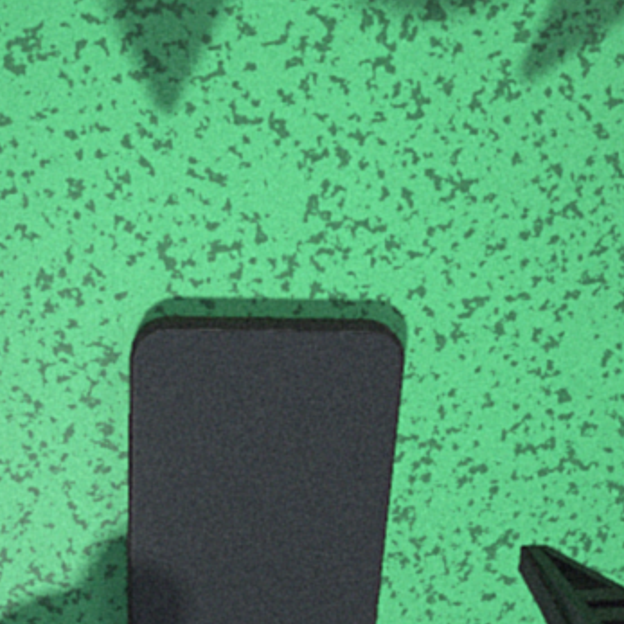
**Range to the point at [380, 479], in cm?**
20.4 cm.

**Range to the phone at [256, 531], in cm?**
20.2 cm.

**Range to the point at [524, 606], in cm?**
23.9 cm.

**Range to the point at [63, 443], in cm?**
19.2 cm.

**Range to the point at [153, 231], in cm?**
17.7 cm.

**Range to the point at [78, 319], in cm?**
18.1 cm.

